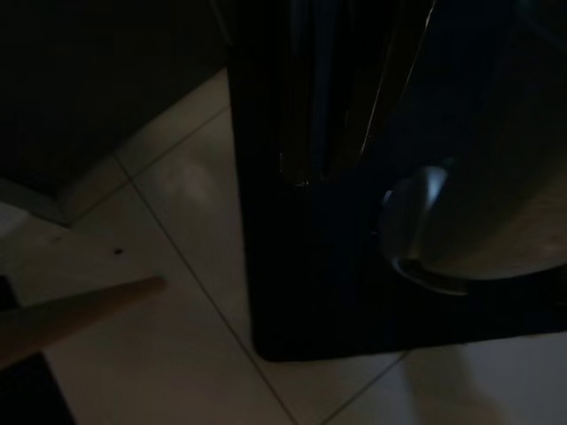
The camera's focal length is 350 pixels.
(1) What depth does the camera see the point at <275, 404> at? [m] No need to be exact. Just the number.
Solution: 0.56
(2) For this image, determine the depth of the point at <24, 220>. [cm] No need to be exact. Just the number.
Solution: 70
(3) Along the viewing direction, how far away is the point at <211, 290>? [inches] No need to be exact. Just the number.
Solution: 25
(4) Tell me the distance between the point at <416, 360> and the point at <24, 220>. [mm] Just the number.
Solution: 775
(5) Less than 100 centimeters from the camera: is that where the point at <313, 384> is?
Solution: yes
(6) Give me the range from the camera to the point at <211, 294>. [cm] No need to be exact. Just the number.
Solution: 63
